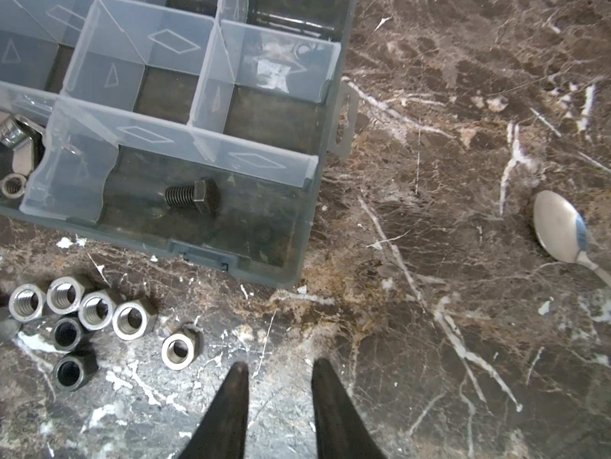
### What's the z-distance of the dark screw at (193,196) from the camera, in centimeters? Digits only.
16.8

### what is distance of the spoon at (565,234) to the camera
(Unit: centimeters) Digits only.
20.1

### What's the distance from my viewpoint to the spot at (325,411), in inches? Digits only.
2.9

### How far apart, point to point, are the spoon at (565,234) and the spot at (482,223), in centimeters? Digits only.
5.3

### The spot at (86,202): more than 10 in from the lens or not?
no

